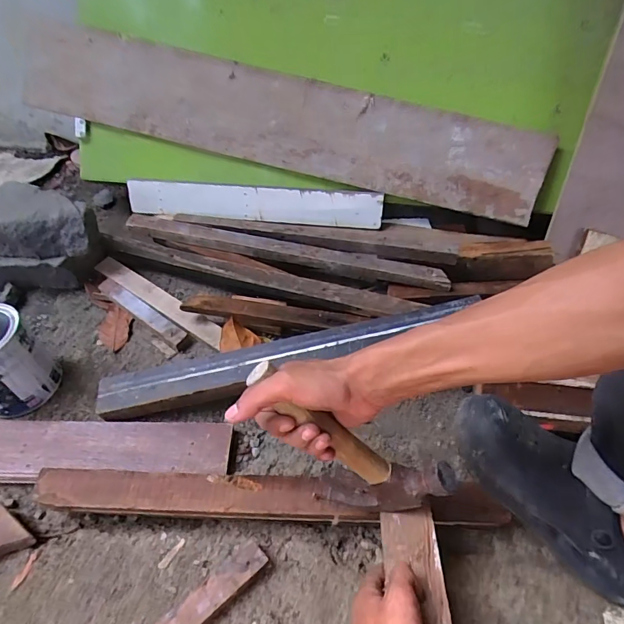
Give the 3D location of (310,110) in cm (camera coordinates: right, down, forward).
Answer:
(-0.3, -35.9, 76.8)

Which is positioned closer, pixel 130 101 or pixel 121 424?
pixel 121 424

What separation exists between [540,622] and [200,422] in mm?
471

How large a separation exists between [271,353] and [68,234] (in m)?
0.410

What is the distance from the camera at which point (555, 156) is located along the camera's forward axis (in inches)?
32.03

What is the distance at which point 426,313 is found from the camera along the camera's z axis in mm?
604

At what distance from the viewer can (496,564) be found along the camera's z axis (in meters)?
0.500

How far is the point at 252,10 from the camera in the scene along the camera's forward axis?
32.34 inches

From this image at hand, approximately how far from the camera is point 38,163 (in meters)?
1.029

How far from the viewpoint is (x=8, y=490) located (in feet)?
1.835

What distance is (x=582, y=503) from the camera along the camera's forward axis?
432 millimetres

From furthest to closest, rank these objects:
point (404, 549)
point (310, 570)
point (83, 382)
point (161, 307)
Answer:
1. point (161, 307)
2. point (83, 382)
3. point (310, 570)
4. point (404, 549)

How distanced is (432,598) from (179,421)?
38.2 cm

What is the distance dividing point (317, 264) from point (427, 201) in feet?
0.823

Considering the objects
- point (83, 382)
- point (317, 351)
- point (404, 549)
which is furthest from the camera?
point (83, 382)

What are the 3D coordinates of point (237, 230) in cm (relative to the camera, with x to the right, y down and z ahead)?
(-13.8, -15.1, 79.7)

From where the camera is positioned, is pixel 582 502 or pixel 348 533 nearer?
pixel 582 502

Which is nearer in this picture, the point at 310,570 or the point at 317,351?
the point at 310,570

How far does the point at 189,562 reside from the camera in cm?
49.7

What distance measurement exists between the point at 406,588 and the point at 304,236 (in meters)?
0.566

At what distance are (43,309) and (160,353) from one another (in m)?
0.242

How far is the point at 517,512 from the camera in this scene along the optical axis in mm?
477

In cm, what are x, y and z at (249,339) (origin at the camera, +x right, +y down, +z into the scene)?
(-9.9, 4.4, 68.3)
